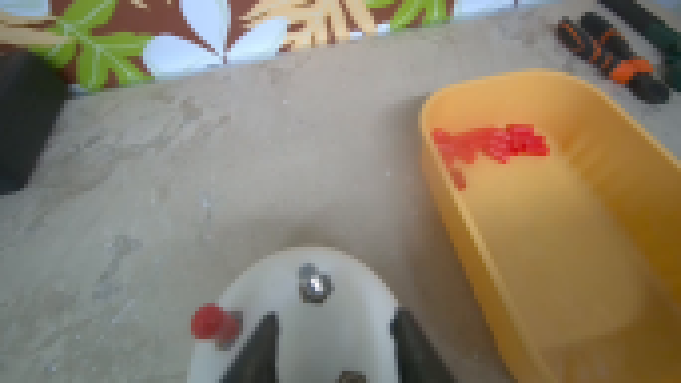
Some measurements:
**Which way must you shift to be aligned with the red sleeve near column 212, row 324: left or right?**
left

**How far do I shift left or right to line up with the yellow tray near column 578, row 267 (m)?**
0.197 m right

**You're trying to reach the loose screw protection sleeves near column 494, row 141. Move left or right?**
right

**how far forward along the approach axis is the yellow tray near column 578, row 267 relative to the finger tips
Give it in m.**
0.104 m

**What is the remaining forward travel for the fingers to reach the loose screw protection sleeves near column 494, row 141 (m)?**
0.205 m

